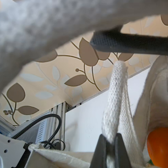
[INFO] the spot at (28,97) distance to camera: 24.9 in
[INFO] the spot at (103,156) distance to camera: 2.8 in
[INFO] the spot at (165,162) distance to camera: 7.4 in
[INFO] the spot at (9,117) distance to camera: 26.9 in
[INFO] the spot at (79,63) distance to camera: 22.1 in
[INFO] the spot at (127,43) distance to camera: 2.8 in
